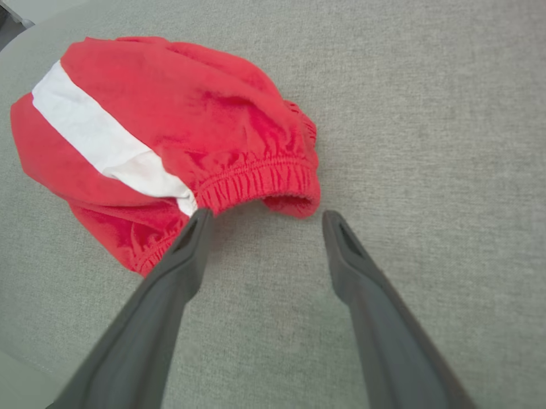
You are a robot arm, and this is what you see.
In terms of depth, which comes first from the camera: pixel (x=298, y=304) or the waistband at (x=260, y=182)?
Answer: The waistband at (x=260, y=182)
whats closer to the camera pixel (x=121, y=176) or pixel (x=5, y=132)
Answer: Pixel (x=121, y=176)
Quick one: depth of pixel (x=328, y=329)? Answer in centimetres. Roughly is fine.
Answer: 15 cm
